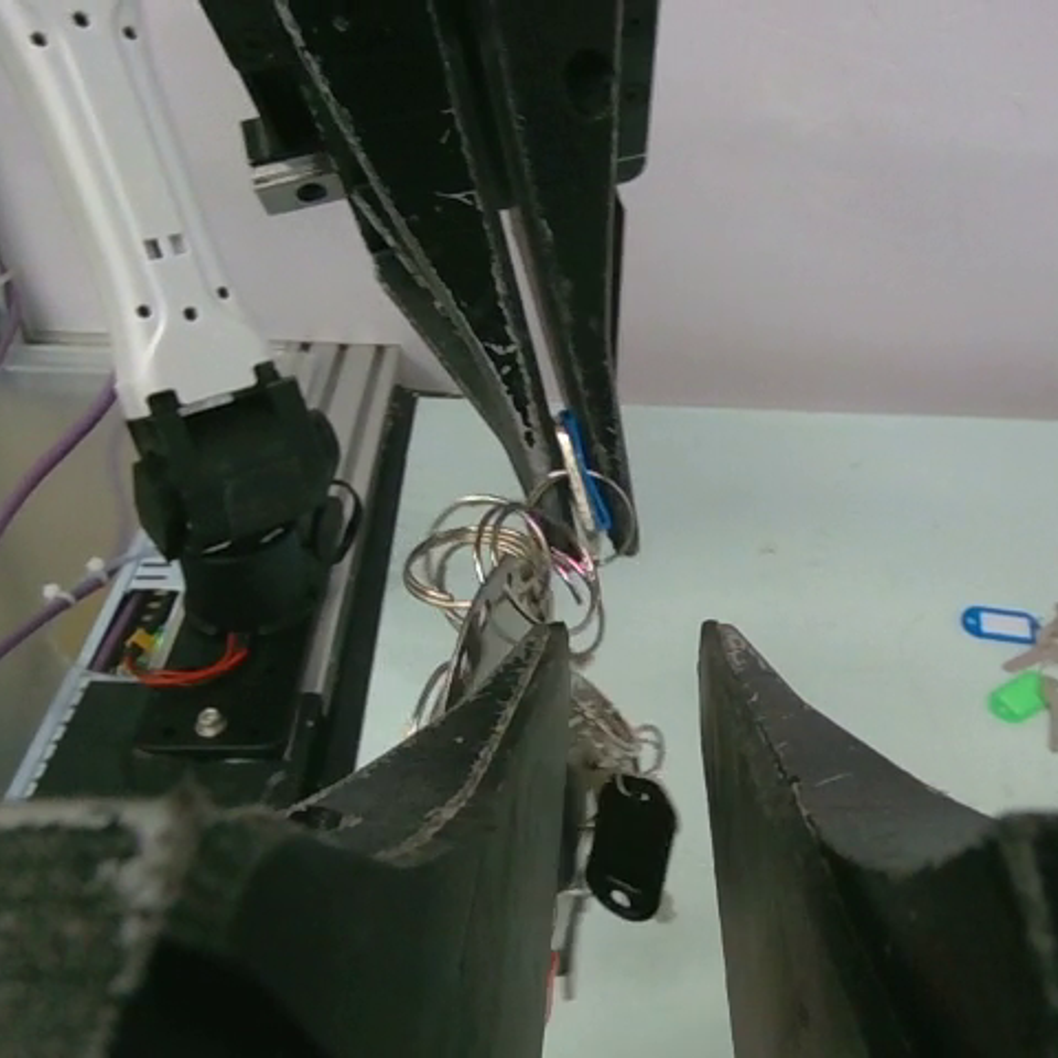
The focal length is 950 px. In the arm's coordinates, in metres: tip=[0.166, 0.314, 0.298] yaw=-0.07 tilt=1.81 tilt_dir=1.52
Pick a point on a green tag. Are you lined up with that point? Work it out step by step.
Green tag: pixel (1017, 699)
Spot straight below the gripper: below the image
Error right in the image ≈ 0.245 m
Error up in the image ≈ 0.263 m
Image right, in the arm's axes = (cos(yaw), sin(yaw)) = (cos(-0.07), sin(-0.07)) = (0.998, -0.070)
Image up, in the arm's axes = (-sin(yaw), cos(yaw)) = (0.070, 0.998)
Move = error right × image right + error up × image up = 0.245 × (0.998, -0.070) + 0.263 × (0.070, 0.998) = (0.263, 0.245) m
Goal = tip + move = (0.166, 0.314) + (0.263, 0.245) = (0.429, 0.559) m
Distance to move = √(0.263² + 0.245²) = 0.359 m
Lined up (within 0.02 m)? 0.359 ≥ 0.02, so no
